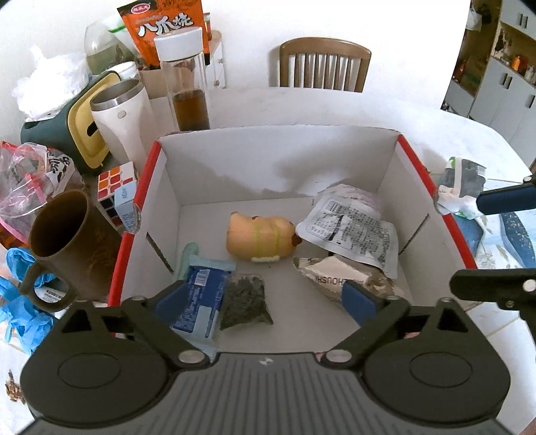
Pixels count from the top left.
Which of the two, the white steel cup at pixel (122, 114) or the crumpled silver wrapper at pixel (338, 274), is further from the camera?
white steel cup
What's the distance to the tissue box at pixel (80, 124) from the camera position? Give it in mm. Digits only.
287
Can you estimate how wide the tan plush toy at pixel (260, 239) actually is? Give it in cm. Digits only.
4.7
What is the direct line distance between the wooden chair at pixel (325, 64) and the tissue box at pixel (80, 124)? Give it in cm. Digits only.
106.9
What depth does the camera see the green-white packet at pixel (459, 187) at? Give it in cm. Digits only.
31.2
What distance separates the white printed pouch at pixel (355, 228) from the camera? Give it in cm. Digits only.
24.3
